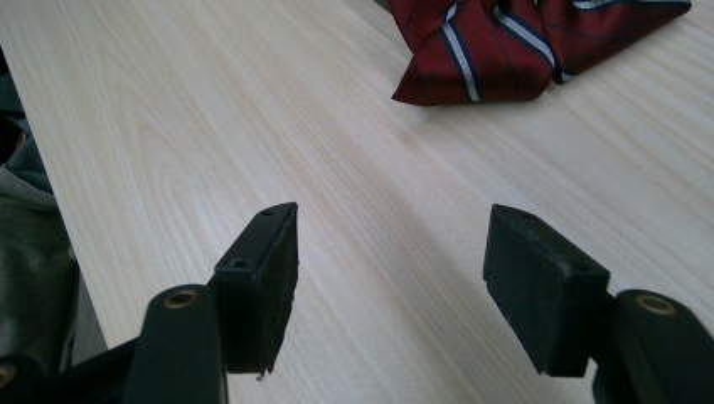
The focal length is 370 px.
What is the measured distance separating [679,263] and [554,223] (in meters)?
0.046

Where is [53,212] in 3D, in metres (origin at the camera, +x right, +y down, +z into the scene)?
(-0.258, 0.010, 0.309)

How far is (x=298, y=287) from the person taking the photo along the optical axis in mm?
173

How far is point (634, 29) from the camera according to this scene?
0.535 feet

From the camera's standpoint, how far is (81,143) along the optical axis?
9.32 inches

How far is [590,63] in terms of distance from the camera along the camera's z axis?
16.7 cm

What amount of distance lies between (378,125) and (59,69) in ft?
0.812

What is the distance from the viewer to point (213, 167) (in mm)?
206

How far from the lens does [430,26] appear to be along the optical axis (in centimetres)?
17.2

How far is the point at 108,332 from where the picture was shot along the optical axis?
188 millimetres

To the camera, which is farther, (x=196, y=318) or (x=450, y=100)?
(x=450, y=100)

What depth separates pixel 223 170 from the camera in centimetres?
20.4

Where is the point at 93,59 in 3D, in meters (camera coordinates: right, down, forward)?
(-0.189, -0.102, 0.262)

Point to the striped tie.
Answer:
[522,42]

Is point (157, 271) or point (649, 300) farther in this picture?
point (157, 271)

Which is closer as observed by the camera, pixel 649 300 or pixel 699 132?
pixel 649 300

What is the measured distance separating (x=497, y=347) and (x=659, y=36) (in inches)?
6.49

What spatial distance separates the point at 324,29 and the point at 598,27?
0.143 m
